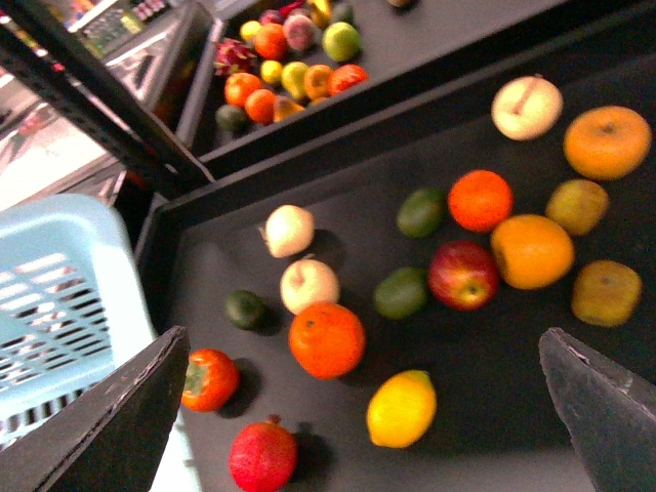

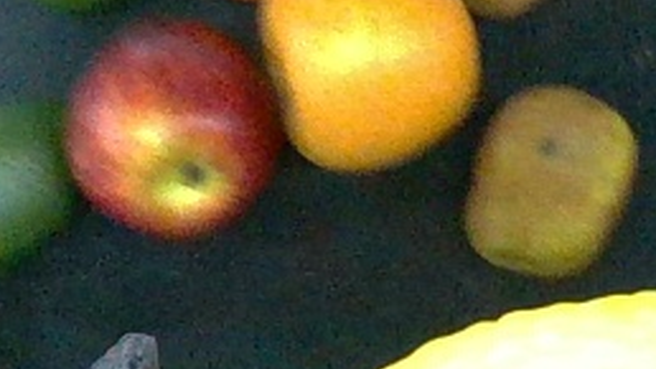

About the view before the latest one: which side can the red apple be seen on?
right
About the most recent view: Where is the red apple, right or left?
left
